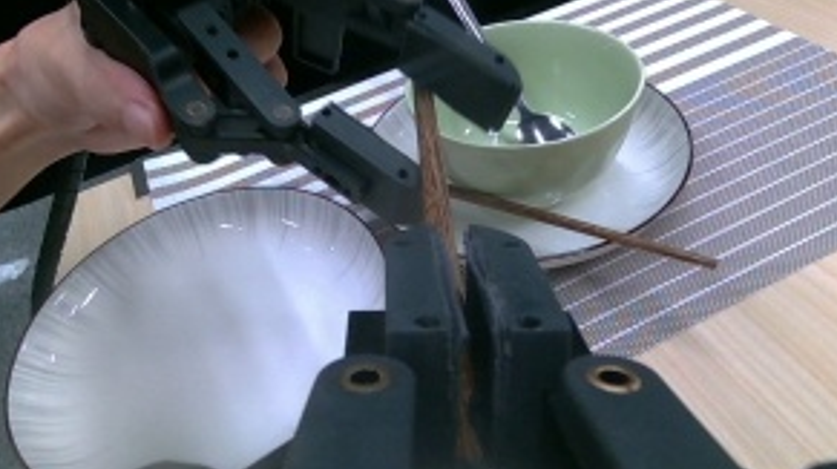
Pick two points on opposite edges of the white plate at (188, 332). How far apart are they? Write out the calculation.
Physical size ≈ 17.8 cm
Edge pixels: (23, 457), (365, 228)
Size in the image = √((365 - 23)² + (457 - 228)²) = 412 px
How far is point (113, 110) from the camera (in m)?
0.220
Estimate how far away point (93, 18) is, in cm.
17.9
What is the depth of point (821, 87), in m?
0.389
